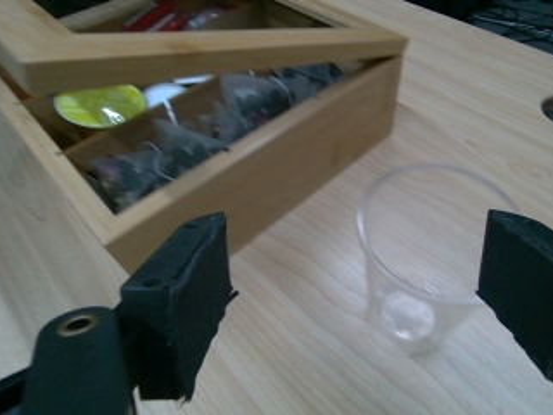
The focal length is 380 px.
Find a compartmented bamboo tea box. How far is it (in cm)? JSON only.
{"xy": [71, 54], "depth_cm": 12.9}
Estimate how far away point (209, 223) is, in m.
0.09
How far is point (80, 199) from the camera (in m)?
0.19
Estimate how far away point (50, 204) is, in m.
0.29
